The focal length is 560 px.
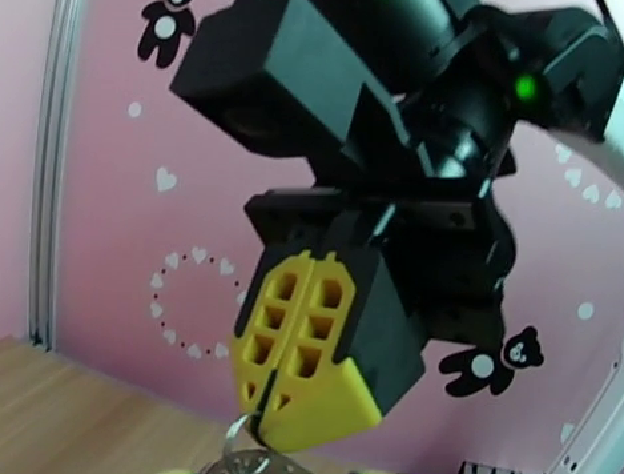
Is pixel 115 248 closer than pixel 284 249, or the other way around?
pixel 284 249

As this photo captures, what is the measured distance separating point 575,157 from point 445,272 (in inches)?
21.08

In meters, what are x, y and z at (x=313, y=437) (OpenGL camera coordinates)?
(0.001, -0.067, -0.179)

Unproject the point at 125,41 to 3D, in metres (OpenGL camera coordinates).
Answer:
(-0.281, 0.296, -0.779)

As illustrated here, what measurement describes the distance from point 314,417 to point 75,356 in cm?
85.7

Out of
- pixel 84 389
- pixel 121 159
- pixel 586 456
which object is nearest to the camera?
pixel 586 456

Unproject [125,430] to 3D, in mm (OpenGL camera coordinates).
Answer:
(-240, -256, -671)

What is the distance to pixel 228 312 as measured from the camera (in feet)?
2.629

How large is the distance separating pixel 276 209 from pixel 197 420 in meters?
0.590

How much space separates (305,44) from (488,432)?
0.712 meters

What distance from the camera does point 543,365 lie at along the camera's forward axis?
697 millimetres

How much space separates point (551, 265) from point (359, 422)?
0.575 meters

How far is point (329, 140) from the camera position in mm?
166

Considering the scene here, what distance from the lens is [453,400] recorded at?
73.4 cm

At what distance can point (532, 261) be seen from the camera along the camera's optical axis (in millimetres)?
679

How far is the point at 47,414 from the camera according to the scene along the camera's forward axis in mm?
654

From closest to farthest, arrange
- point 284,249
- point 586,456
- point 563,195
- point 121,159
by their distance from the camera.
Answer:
point 284,249, point 586,456, point 563,195, point 121,159

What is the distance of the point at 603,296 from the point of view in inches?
26.07

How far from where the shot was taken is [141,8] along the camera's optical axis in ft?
2.504

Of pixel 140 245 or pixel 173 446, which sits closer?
pixel 173 446

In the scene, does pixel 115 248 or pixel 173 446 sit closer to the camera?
pixel 173 446

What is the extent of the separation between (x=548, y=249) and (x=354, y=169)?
554mm

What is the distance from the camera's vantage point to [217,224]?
0.785m
